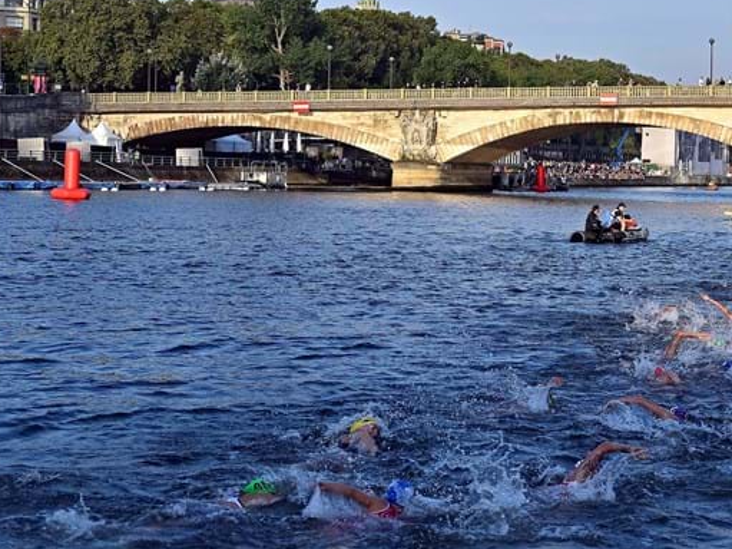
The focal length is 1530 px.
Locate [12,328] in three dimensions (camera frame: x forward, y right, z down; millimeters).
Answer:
(32285, -7373, 1126)

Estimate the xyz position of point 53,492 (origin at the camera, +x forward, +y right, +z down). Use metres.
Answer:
(17.07, -3.43, 2.39)

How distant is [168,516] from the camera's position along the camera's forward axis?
1604 centimetres

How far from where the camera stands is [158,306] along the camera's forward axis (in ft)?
124

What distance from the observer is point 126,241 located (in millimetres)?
60870

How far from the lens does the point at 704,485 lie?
18090 mm

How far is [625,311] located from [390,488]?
72.7 ft

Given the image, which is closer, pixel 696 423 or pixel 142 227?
pixel 696 423

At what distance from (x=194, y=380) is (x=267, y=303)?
13.4 metres

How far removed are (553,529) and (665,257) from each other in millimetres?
44077

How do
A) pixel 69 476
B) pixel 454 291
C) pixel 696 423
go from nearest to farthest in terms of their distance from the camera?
1. pixel 69 476
2. pixel 696 423
3. pixel 454 291

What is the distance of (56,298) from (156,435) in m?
18.6

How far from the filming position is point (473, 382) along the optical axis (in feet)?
84.7

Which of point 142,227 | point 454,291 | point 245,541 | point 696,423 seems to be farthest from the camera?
point 142,227

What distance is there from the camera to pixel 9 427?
20.9 metres

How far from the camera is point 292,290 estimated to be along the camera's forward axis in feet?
139

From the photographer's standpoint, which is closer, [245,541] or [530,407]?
[245,541]

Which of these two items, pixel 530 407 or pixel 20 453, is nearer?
pixel 20 453

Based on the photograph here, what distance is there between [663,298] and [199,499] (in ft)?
86.3

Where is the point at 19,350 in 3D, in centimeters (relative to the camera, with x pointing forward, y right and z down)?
(2891, -647, 141)

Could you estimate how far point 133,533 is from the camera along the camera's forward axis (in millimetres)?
15320

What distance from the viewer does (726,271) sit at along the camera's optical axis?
5180 cm

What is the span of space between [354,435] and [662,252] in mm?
43423
